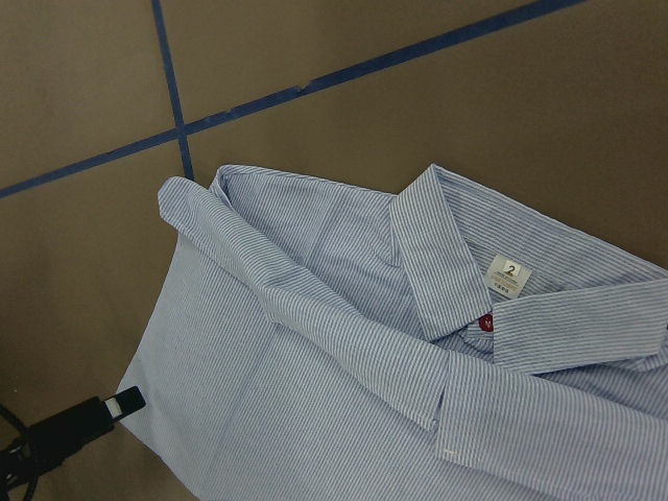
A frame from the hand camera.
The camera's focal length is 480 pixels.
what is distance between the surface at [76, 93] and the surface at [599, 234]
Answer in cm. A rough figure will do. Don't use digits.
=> forty-nine centimetres
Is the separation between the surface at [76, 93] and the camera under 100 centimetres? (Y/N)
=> Y
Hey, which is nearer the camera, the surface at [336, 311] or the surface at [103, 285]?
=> the surface at [336, 311]
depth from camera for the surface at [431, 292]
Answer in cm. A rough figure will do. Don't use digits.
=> thirty-five centimetres
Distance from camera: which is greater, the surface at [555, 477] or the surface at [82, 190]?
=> the surface at [82, 190]
